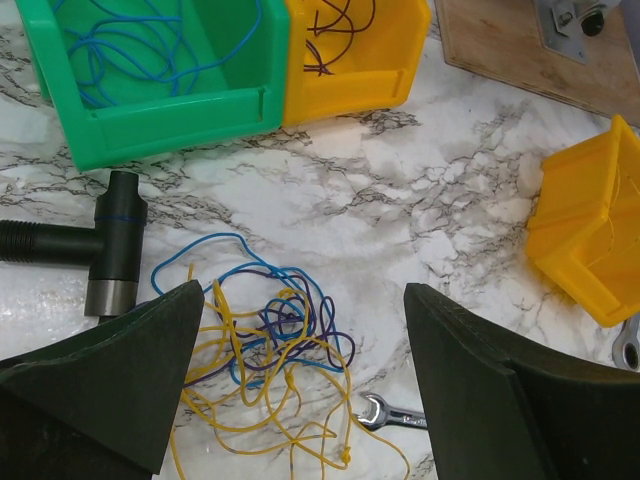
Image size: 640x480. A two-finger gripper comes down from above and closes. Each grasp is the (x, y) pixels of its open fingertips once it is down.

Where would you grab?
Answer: [[257, 282], [267, 422]]

